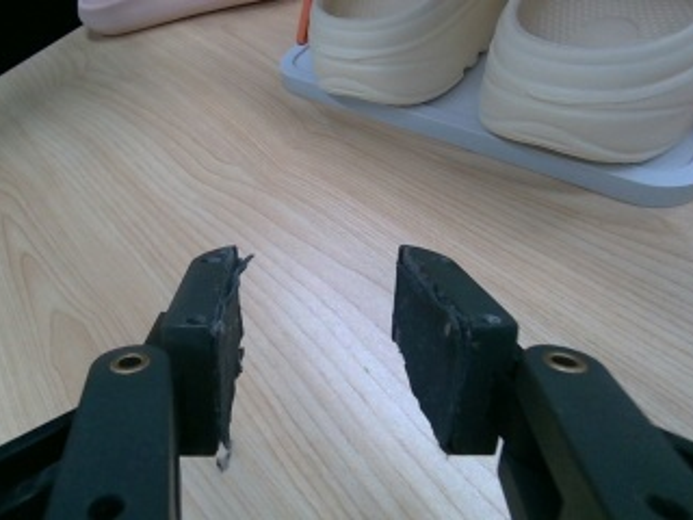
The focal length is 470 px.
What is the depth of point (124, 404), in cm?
6.2
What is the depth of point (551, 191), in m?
0.215
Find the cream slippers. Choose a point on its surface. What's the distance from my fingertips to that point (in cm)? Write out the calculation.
Where the fingertips would meet: pixel (317, 287), depth: about 11.2 cm
Cream slippers: pixel (408, 37), depth: about 22.2 cm
Ahead = object depth - fingertip depth = 22.2 - 11.2 = 11.0 cm
Right of the fingertips: about 5.2 cm
Down from the fingertips: about -11.1 cm
Straight-line distance = sqrt(ahead^2 + right^2 + down^2) = sqrt(11.0^2 + 5.2^2 + (-11.1)^2) = 16.5 cm
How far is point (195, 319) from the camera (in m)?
0.074
